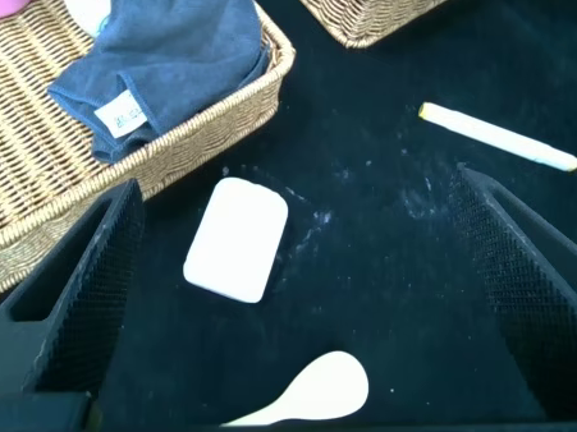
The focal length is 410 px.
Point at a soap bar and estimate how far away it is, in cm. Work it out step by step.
Location: (232, 254)
Endpoints: (219, 292), (255, 184)
Size in the image = sqrt((255 - 219)**2 + (292 - 184)**2) = 114 px
Real size ~ 8.4 cm
Distance = focal length * real size / size in the image = 410 * 8.4 / 114 = 30.2 cm
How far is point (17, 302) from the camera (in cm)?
7.7
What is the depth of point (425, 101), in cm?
39.8
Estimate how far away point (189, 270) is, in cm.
28.8
